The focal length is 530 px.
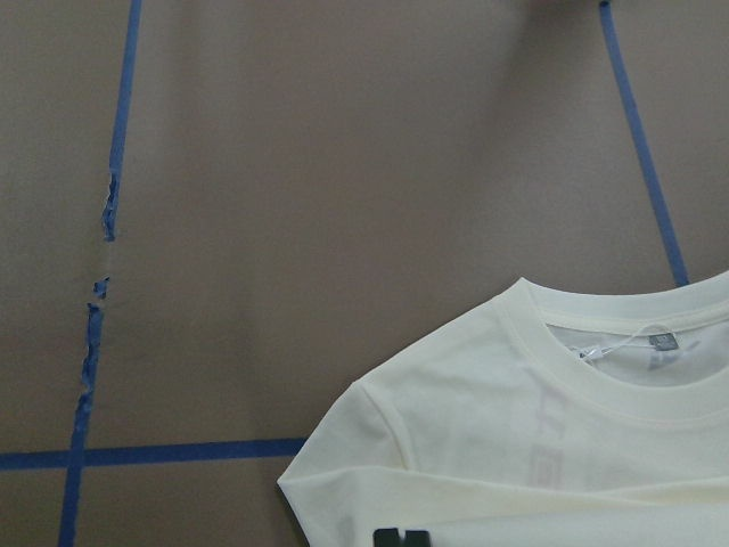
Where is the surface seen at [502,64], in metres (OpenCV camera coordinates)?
(0.111, -0.172, 0.428)

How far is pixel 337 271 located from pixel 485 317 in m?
0.104

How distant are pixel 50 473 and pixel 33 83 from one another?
303mm

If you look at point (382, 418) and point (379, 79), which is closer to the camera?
point (382, 418)

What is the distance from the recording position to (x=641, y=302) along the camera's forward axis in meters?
0.355

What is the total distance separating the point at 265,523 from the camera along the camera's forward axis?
309mm

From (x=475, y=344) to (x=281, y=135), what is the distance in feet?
0.699

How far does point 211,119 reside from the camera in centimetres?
41.1

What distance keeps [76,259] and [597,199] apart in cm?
37.3

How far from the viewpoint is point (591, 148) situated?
1.311 feet

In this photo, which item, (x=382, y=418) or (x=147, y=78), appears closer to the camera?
(x=382, y=418)

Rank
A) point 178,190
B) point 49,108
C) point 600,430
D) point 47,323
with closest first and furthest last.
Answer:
1. point 600,430
2. point 47,323
3. point 178,190
4. point 49,108

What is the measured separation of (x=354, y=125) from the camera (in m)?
0.408

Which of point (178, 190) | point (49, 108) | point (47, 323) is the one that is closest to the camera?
point (47, 323)

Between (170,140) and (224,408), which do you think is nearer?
(224,408)

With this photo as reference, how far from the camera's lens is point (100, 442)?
32.6 centimetres

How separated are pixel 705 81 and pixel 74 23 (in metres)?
0.522

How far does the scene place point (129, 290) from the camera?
1.186 feet

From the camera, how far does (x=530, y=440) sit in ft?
1.058

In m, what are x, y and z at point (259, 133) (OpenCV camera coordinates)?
(-0.081, -0.109, 0.406)

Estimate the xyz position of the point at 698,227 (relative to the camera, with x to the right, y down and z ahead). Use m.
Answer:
(0.238, -0.035, 0.377)

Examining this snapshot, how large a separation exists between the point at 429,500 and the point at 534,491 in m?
0.062

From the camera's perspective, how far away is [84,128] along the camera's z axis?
1.338 ft
